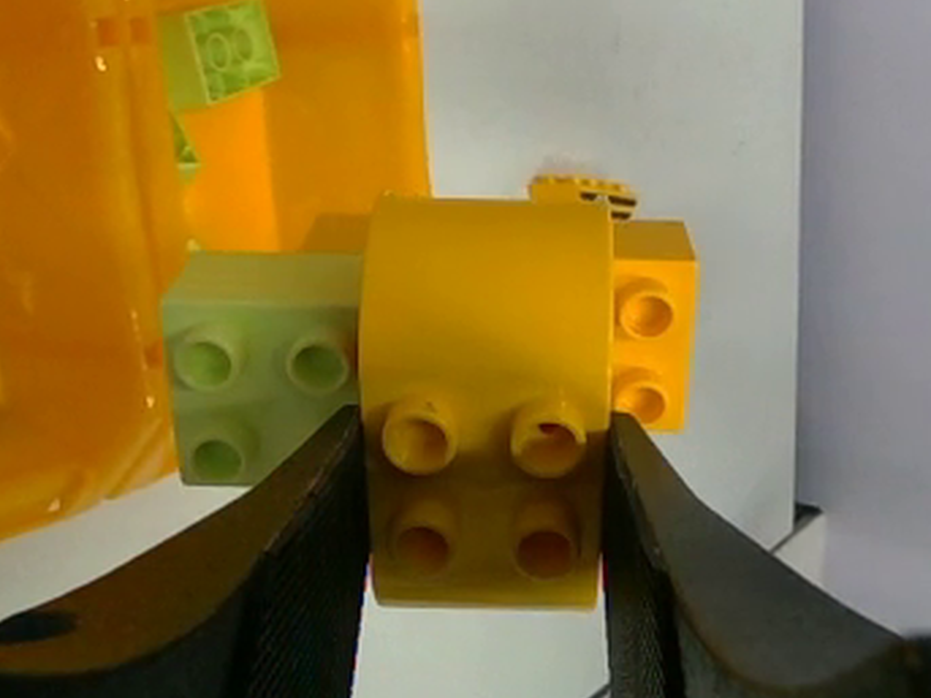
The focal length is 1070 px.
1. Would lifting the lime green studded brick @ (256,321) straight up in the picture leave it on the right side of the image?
no
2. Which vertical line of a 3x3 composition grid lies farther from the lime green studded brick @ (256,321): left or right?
right
